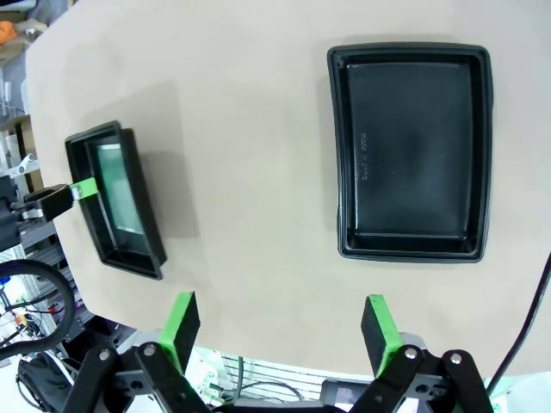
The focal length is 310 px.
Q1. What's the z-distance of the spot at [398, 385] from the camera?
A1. ~7.3 centimetres

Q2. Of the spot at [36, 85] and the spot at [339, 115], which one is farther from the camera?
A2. the spot at [36, 85]

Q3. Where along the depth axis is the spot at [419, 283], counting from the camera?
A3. ~29.7 centimetres

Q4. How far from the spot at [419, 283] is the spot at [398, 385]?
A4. ~25.5 centimetres

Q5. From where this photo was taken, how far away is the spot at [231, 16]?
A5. ~27.2 centimetres

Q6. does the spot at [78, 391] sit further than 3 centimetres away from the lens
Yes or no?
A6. yes

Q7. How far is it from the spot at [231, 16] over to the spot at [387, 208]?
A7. ~25.3 centimetres

